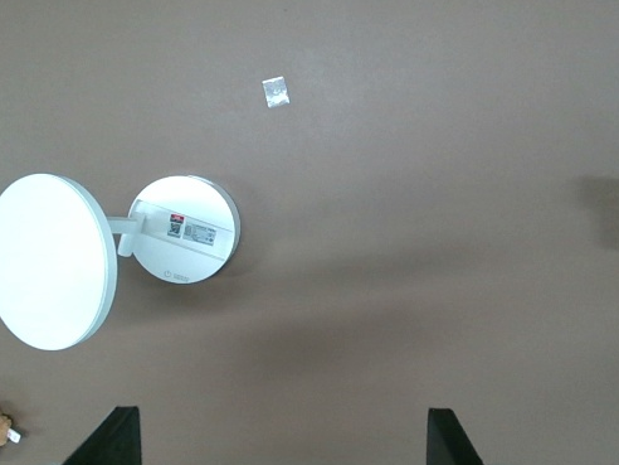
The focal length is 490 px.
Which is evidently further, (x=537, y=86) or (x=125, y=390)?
(x=125, y=390)

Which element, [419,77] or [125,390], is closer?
[419,77]

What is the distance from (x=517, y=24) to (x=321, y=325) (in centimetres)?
40.2

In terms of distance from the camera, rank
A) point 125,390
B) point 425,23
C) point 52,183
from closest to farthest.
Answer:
point 52,183 → point 425,23 → point 125,390

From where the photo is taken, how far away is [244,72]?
1.768ft

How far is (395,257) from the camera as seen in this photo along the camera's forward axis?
0.563 metres

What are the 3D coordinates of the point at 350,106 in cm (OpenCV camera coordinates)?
(4.6, -14.0, 54.2)

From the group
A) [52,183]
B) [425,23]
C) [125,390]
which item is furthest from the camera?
[125,390]

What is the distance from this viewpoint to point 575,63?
0.533 m

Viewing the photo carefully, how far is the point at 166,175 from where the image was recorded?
55.5 centimetres

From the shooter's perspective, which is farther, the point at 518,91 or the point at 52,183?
the point at 518,91

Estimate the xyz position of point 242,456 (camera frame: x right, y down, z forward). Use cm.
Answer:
(-8.3, 27.6, 59.9)

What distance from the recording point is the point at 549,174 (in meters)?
0.549

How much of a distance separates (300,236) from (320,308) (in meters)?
0.088

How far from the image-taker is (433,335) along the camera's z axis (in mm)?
575

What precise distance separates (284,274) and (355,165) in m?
0.148

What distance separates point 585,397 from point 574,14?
445 mm

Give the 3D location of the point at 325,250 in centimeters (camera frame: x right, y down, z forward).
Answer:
(1.8, 2.0, 56.3)

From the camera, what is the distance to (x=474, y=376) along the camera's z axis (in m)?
0.581

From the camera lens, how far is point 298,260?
0.566 m

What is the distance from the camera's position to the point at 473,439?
1.941ft

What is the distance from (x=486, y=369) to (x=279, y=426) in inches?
10.19

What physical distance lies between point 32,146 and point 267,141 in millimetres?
267
